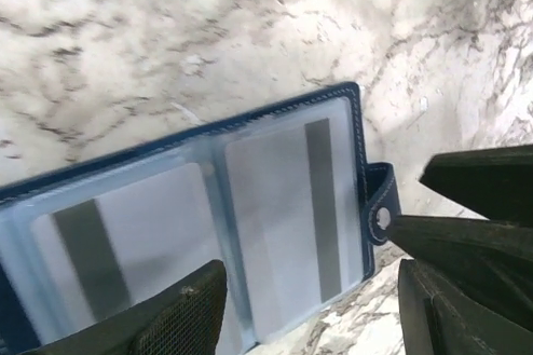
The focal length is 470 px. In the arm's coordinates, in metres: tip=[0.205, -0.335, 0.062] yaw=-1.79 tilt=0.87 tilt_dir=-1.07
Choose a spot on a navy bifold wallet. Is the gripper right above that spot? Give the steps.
Navy bifold wallet: at (255, 192)
Where the gripper would land: (243, 233)
Gap right in the picture ≈ 0.006 m
Gap up in the picture ≈ 0.015 m
Picture right, in the arm's axes = (cos(yaw), sin(yaw)) = (cos(-1.79), sin(-1.79)) = (-0.217, -0.976)
Picture up, in the arm's axes = (-sin(yaw), cos(yaw)) = (0.976, -0.217)
Move = gap right * picture right + gap up * picture up = 0.006 * (-0.217, -0.976) + 0.015 * (0.976, -0.217) = (0.013, -0.009) m
Target = tip + move = (0.205, -0.335) + (0.013, -0.009) = (0.218, -0.344) m
Length of the move = sqrt(0.013^2 + (-0.009)^2) = 0.016 m
Lined up (within 0.02 m)? 0.016 < 0.02, so yes
